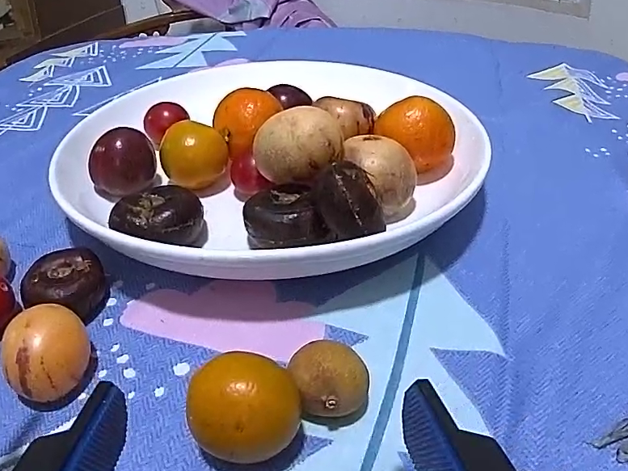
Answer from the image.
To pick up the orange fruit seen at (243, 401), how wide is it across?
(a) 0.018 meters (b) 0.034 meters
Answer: b
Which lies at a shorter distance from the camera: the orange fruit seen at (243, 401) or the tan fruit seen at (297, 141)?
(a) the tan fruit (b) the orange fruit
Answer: b
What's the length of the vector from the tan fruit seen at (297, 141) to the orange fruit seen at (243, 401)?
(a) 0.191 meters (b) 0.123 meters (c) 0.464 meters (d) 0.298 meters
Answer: b
